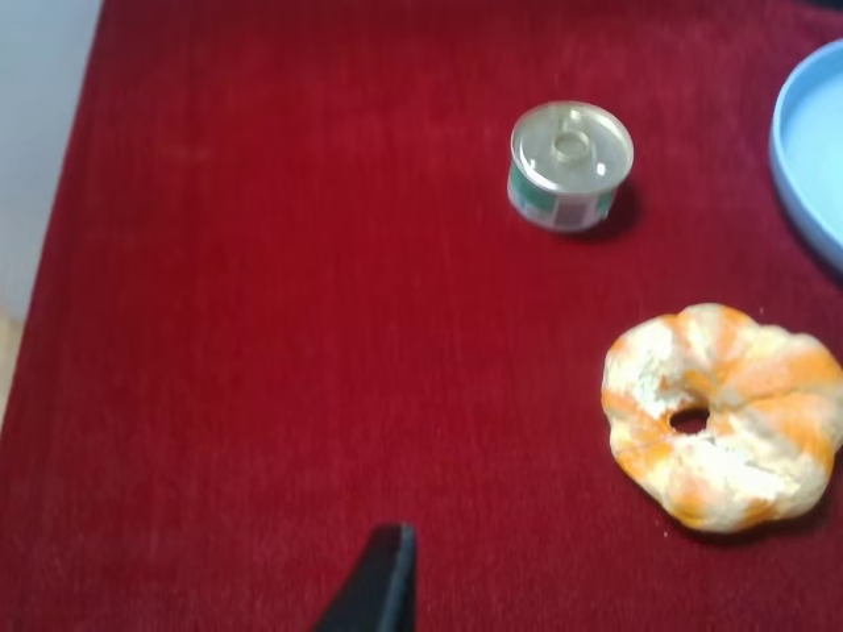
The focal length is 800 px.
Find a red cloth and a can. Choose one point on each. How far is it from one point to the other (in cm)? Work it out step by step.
Red cloth: pixel (306, 335), depth: about 40.0 cm
Can: pixel (572, 148), depth: about 42.6 cm
Offset across the image: about 16.9 cm
Depth offset = 42.6 - 40.0 = 2.6 cm
Straight-line distance = sqrt(offset across the image^2 + depth offset^2) = sqrt(16.9^2 + 2.6^2) = 17.1 cm
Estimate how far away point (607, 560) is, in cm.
34.7
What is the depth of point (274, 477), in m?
0.362
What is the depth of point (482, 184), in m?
0.455
